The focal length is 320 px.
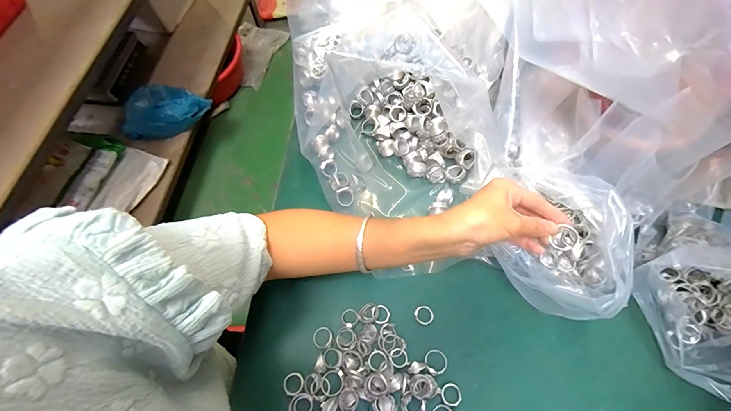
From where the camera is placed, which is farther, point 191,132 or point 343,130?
point 191,132

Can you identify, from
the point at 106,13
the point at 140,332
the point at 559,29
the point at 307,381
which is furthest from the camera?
the point at 106,13

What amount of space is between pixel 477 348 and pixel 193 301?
314 millimetres

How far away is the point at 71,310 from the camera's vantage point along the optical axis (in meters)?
0.155

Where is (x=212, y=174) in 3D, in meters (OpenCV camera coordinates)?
(-0.617, -0.126, 1.293)

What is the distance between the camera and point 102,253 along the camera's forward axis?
0.560ft

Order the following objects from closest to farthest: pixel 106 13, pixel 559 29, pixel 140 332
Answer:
pixel 140 332 → pixel 559 29 → pixel 106 13

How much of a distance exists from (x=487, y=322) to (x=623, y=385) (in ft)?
0.528

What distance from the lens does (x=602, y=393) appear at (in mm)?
362

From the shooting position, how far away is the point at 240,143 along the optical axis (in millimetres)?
1331

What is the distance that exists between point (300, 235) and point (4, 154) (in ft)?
2.566

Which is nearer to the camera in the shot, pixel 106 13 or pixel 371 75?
pixel 371 75

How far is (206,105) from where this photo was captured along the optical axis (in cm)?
109.9

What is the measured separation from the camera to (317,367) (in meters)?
0.362

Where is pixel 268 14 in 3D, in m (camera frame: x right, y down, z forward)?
(-0.471, -0.932, 1.559)

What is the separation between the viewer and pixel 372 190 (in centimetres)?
45.6

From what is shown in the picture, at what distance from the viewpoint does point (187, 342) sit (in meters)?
0.215

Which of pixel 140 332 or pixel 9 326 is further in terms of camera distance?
pixel 140 332

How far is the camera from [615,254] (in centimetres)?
29.3

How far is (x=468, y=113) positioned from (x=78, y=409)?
48.7 centimetres

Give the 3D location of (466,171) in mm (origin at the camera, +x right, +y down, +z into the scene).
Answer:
(140, -47, 447)

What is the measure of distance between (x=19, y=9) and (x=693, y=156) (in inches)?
55.75

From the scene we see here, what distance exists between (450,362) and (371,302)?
4.40 inches
